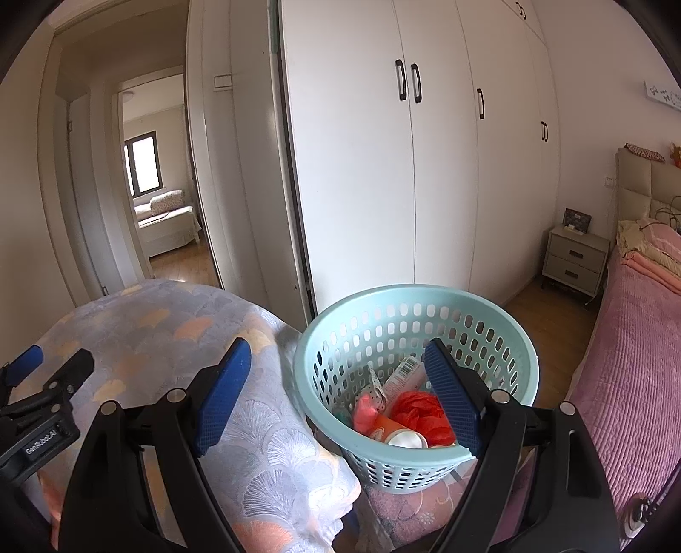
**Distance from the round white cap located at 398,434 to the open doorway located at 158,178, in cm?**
527.7 cm

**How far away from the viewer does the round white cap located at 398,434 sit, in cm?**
24.0 cm

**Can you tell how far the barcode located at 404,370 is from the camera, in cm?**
37.3 cm

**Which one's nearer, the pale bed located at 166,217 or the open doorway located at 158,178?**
the pale bed

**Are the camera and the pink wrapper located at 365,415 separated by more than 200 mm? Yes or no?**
yes

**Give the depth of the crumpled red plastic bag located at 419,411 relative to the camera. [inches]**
11.7 in

